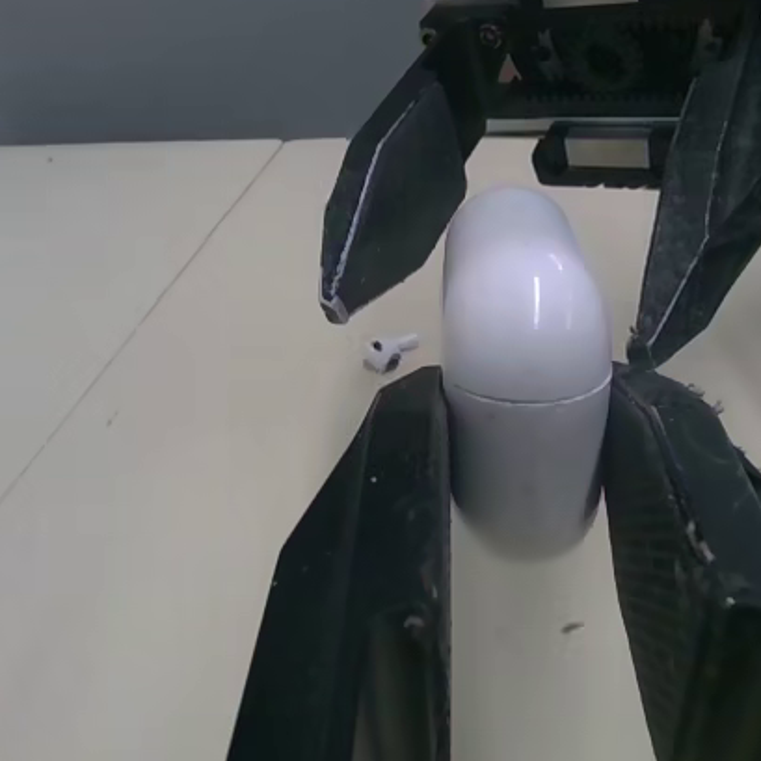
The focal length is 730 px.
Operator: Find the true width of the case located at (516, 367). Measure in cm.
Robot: ~1.9 cm
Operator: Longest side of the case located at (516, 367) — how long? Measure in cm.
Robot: ~4.8 cm
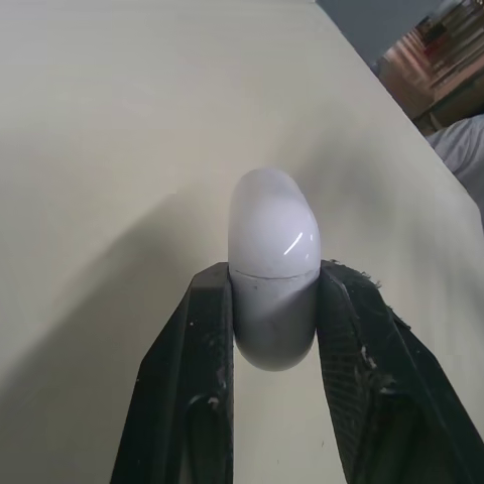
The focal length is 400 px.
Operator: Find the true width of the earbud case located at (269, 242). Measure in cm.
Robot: ~1.9 cm
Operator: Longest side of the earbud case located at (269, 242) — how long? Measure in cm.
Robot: ~4.7 cm
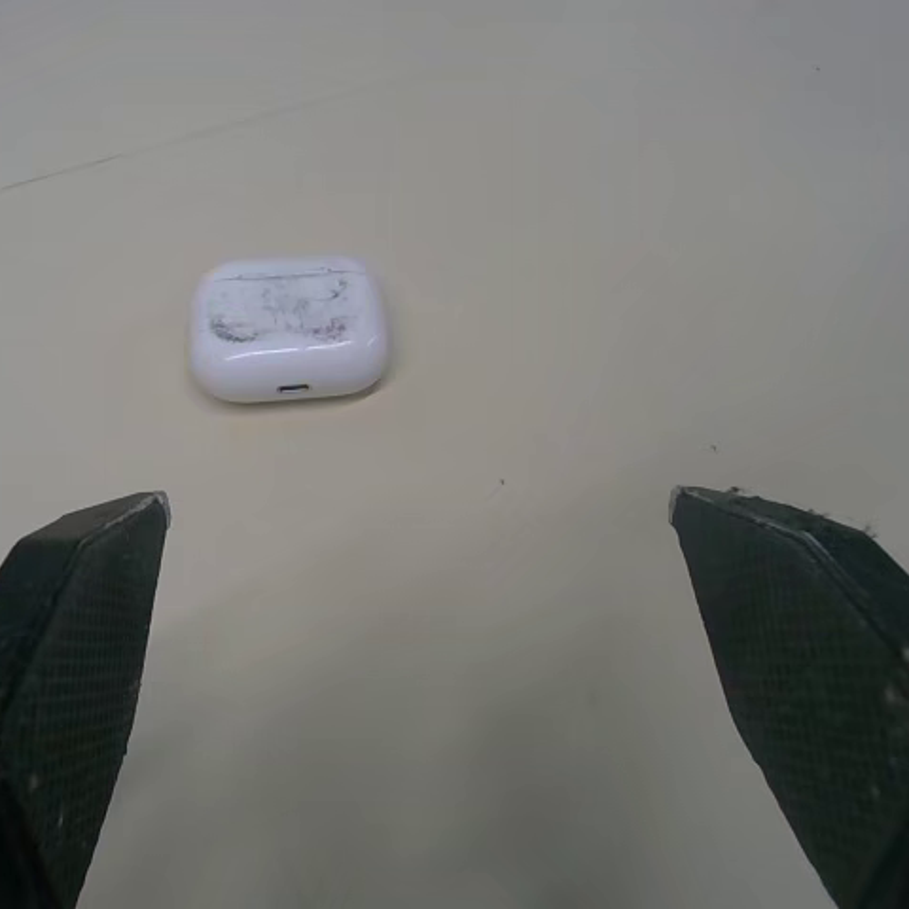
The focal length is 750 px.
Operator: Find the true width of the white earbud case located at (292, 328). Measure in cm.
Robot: ~5.1 cm
